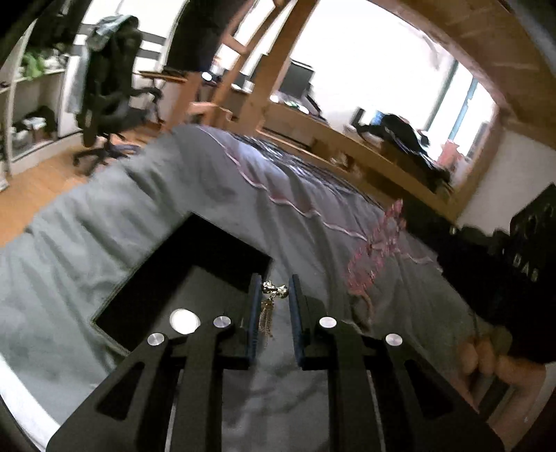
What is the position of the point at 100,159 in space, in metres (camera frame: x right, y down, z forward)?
(-1.212, -0.495, 1.042)

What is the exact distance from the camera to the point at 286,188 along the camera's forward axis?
0.506 metres

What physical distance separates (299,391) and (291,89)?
1975 millimetres

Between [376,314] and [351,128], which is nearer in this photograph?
[376,314]

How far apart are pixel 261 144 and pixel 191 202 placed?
62.9cm

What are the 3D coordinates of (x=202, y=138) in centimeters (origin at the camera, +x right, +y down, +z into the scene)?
(-13.2, -16.5, 34.0)

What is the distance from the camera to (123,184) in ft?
0.720

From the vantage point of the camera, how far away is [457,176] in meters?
0.842

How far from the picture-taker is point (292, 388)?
18.9cm

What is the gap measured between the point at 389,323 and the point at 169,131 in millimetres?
502

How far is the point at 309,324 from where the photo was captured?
0.264 ft

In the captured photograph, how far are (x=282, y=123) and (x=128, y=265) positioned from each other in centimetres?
80.0

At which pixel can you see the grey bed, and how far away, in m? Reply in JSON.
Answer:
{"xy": [181, 195], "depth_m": 0.276}

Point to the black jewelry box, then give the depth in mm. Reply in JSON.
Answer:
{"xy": [167, 289], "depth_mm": 221}

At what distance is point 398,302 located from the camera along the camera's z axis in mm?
346

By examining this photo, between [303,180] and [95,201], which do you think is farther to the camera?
[303,180]

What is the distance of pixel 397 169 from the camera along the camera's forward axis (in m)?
0.819

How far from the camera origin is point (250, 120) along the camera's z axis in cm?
81.0

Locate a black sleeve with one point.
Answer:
(521, 264)

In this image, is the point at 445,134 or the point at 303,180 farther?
the point at 445,134
